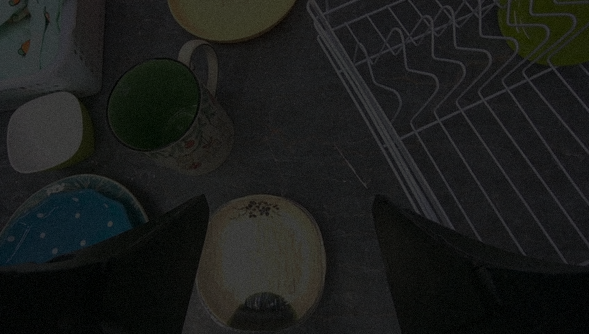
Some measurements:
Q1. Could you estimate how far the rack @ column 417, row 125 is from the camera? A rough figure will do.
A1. approx. 371 mm

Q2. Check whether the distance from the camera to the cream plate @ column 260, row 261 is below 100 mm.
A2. nope

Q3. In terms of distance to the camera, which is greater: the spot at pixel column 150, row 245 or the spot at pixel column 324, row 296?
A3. the spot at pixel column 324, row 296

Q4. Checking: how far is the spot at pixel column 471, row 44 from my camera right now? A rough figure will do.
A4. approx. 385 mm

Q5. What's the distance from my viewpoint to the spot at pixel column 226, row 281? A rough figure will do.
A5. approx. 349 mm

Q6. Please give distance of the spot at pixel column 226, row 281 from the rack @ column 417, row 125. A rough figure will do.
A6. approx. 297 mm

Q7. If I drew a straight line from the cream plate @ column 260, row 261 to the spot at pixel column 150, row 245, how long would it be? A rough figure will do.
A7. approx. 274 mm

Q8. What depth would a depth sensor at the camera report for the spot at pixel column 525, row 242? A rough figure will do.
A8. approx. 326 mm

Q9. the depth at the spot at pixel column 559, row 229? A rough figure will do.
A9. approx. 325 mm

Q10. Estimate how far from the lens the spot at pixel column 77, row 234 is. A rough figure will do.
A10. approx. 361 mm

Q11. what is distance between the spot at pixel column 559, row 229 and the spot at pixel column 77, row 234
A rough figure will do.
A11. approx. 554 mm

